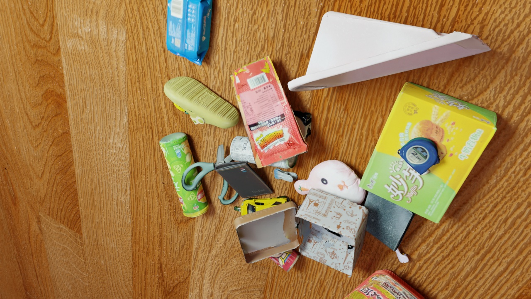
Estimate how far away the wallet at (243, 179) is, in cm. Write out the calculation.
Edges: (214, 168), (272, 192)
True size parallel to the image plane ≈ 14.9 cm
Size in the image = √((272 − 214)² + (192 − 168)²) = 63 px
Focal length ≈ 380 px
Depth = focal length × true size / size in the image = 380 × 14.9 / 63 = 89.9 cm
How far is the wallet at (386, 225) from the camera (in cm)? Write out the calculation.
Edges: (364, 204), (408, 227)
True size parallel to the image plane ≈ 10.1 cm
Size in the image = √((408 − 364)² + (227 − 204)²) = 50 px
Depth = focal length × true size / size in the image = 380 × 10.1 / 50 = 76.8 cm
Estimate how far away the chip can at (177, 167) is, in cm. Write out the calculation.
Edges: (171, 134), (197, 216)
True size parallel to the image plane ≈ 22.5 cm
Size in the image = √((197 − 171)² + (216 − 134)²) = 86 px
Depth = focal length × true size / size in the image = 380 × 22.5 / 86 = 99.4 cm
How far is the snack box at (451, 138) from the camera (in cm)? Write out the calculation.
Edges: (453, 97), (402, 207)
True size parallel to the image plane ≈ 21.7 cm
Size in the image = √((453 − 402)² + (207 − 97)²) = 121 px
Depth = focal length × true size / size in the image = 380 × 21.7 / 121 = 68.1 cm
